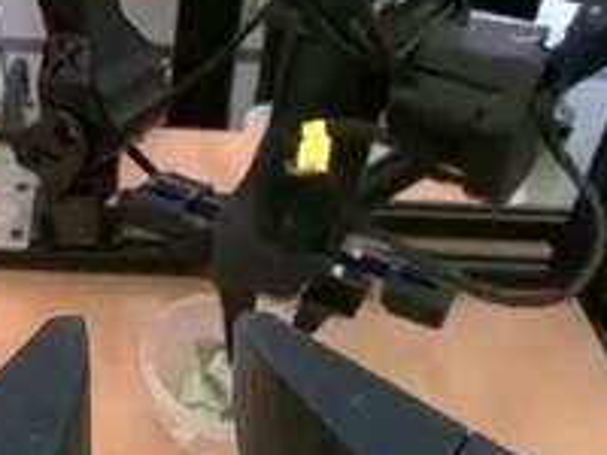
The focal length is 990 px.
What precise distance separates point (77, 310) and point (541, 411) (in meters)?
0.30

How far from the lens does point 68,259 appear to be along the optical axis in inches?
26.65

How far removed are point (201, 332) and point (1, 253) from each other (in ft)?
0.54

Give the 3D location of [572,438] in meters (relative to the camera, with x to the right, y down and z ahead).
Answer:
(0.157, 0.128, 0.663)

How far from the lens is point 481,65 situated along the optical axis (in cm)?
47.1

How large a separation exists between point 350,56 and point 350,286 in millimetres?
127

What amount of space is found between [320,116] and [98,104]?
17.4cm

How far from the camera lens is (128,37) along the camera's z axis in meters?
0.62

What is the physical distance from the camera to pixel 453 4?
488mm

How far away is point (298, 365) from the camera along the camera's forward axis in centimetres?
9.4

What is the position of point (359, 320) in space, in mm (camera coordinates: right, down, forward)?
(34, 63, 707)

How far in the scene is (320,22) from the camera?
1.554ft

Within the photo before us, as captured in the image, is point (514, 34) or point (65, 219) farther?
point (65, 219)

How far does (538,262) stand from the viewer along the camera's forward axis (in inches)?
30.44

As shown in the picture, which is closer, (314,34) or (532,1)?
(314,34)

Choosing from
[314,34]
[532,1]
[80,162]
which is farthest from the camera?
[532,1]

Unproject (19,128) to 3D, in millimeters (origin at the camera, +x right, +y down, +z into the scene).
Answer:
(-197, -68, 663)

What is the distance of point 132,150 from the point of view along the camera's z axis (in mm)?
679

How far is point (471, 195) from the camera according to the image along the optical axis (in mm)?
497

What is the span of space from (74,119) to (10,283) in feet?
0.44

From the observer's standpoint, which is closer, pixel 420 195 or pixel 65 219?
pixel 65 219

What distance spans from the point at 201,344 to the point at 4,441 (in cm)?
53.9

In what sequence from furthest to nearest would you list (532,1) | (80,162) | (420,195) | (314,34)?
(532,1) > (420,195) > (80,162) > (314,34)
